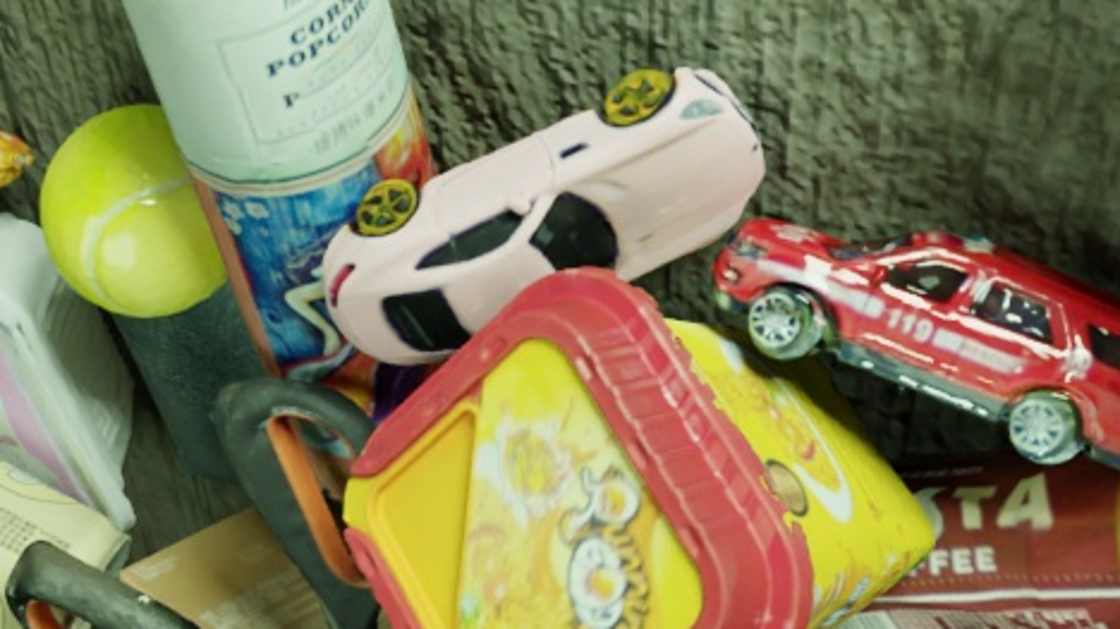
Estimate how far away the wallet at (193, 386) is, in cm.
76.9
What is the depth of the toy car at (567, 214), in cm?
58.2
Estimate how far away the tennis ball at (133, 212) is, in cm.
67.8
